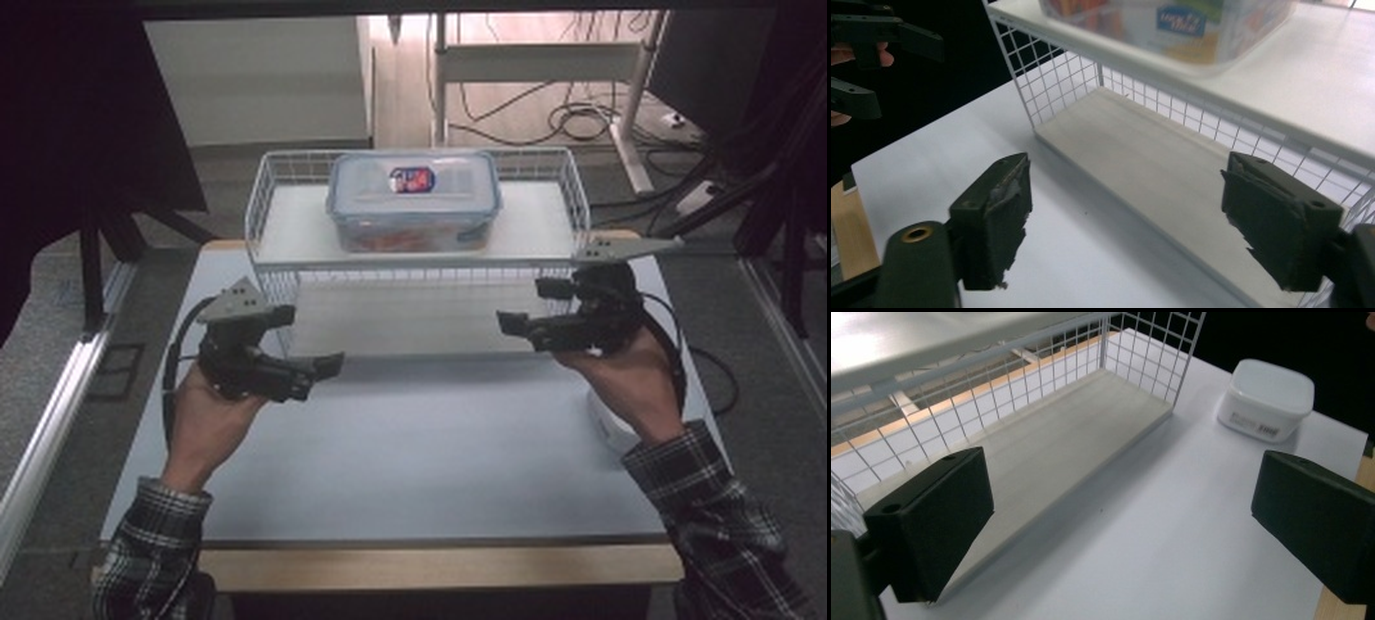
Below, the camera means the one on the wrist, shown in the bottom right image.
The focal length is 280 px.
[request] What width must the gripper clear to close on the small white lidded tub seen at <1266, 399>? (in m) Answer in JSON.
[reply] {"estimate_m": 0.108}
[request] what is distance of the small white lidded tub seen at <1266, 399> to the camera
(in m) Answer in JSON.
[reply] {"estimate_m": 0.382}
